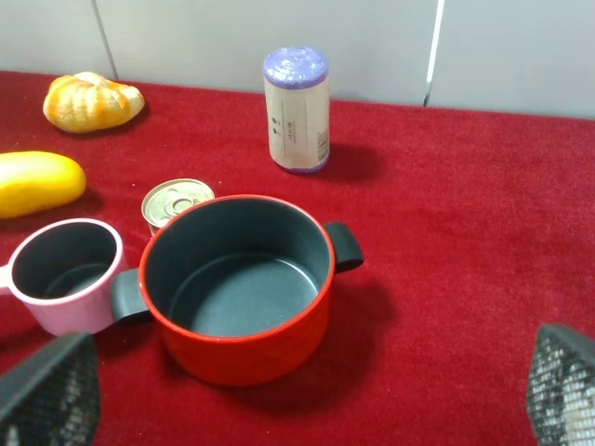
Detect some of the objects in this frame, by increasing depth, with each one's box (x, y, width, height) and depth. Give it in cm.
red pot: [112, 195, 252, 191]; 48.3 cm
pink cup: [0, 218, 127, 117]; 49.2 cm
white purple cylindrical container: [263, 47, 66, 126]; 51.4 cm
metal tin can: [141, 178, 74, 57]; 51.6 cm
yellow mango: [0, 151, 86, 67]; 52.7 cm

